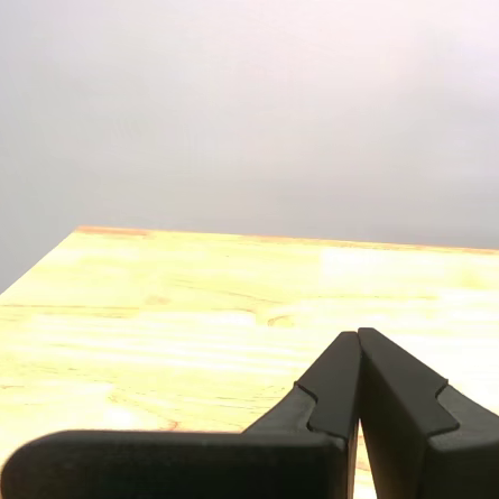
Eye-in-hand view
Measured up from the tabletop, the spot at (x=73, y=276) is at 0 mm.
